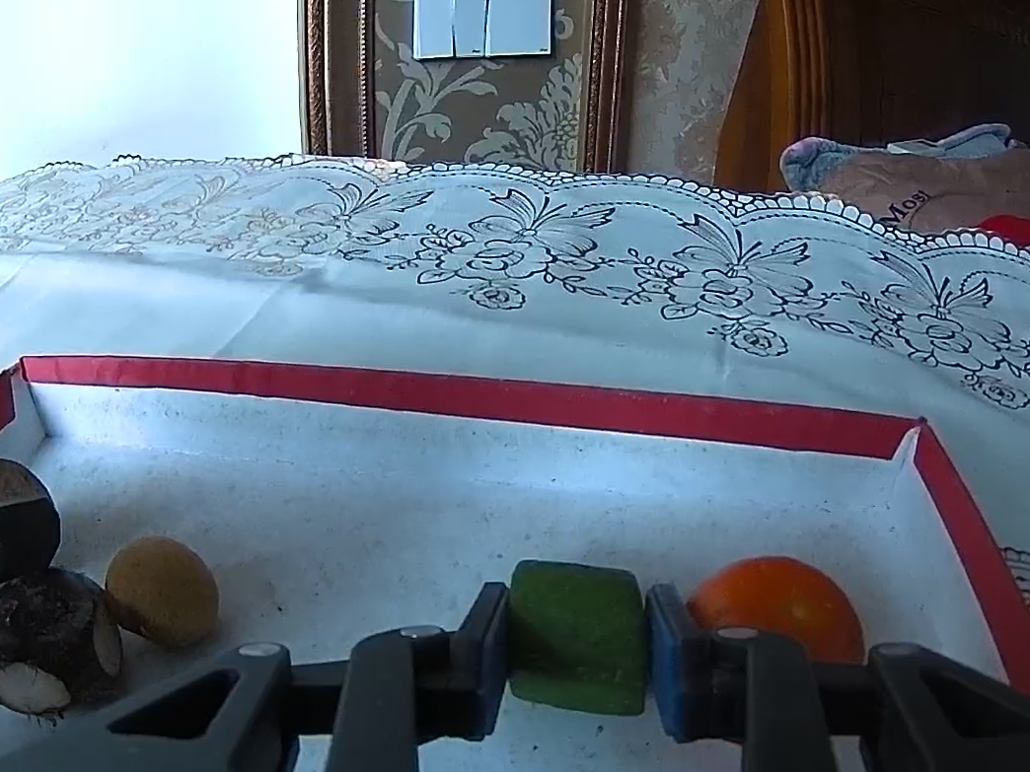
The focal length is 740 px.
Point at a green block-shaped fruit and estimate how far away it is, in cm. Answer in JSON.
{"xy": [574, 634], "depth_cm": 12.4}
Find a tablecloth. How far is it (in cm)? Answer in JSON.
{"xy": [605, 290], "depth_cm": 35.9}
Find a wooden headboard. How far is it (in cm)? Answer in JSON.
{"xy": [929, 51], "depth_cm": 111.7}
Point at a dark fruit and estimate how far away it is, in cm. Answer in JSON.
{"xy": [51, 629], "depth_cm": 13.5}
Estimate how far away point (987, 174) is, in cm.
102.6
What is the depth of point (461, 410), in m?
0.22
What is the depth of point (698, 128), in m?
1.08
